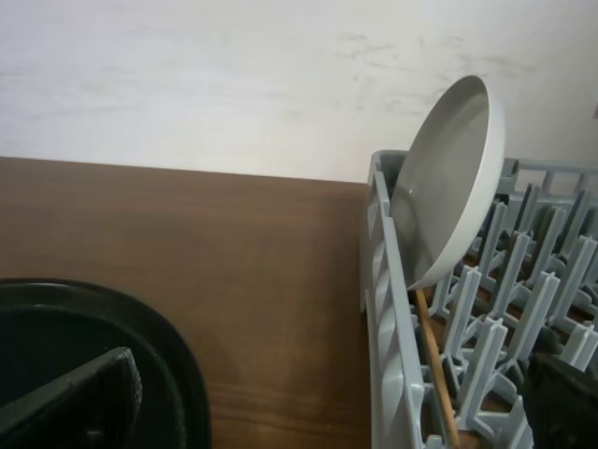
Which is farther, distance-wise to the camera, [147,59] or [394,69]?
[147,59]

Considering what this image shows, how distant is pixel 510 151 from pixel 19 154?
76.2 centimetres

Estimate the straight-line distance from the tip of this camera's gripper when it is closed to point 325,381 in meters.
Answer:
0.223

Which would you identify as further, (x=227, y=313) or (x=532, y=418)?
(x=227, y=313)

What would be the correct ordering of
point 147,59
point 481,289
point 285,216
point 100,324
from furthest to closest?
point 147,59 > point 285,216 > point 481,289 > point 100,324

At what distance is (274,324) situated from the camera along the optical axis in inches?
13.87

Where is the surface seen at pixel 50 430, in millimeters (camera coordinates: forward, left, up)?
(70, 41, -34)

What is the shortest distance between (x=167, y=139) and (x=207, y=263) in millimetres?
280

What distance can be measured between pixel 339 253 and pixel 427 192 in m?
0.121

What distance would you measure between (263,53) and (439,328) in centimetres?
42.0

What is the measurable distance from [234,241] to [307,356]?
189 mm

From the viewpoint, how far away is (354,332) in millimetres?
343

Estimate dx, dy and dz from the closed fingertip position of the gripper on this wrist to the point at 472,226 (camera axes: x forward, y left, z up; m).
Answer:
(0.164, -0.108, 0.033)

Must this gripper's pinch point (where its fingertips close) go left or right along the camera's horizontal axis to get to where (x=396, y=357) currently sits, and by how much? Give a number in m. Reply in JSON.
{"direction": "right", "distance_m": 0.042}

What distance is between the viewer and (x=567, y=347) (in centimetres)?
22.3

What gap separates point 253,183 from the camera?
0.612 meters

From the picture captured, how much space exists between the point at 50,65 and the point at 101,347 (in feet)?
1.533

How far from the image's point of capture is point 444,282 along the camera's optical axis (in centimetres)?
33.4

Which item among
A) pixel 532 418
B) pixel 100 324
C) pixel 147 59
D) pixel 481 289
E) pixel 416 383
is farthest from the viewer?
pixel 147 59

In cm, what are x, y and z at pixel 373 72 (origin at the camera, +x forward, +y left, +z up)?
(54.3, -10.2, 20.6)

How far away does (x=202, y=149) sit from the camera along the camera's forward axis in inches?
24.78

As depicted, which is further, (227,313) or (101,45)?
(101,45)

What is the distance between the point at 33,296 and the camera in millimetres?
363

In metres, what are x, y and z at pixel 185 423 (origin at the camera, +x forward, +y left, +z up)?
(0.268, 0.073, -0.129)

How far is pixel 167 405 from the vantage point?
0.281 m

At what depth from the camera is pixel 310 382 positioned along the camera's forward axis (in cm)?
30.1

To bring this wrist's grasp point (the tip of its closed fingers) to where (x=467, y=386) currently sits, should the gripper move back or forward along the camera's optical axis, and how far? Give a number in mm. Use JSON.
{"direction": "forward", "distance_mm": 147}
